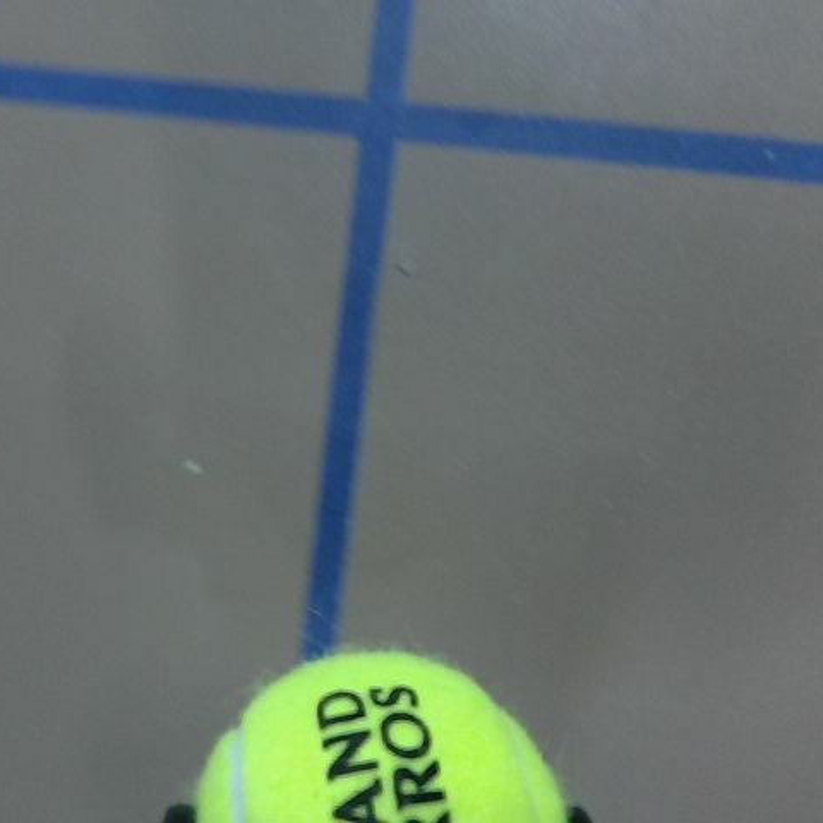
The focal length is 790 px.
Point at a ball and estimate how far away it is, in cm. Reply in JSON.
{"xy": [362, 736], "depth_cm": 12.8}
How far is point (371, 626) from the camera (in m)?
0.223
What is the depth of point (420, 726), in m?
0.130
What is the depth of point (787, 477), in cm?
20.9
